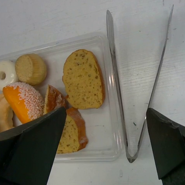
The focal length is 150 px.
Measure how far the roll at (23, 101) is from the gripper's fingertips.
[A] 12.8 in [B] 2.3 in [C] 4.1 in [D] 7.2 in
D
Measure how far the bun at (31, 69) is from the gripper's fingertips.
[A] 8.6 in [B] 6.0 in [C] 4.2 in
A
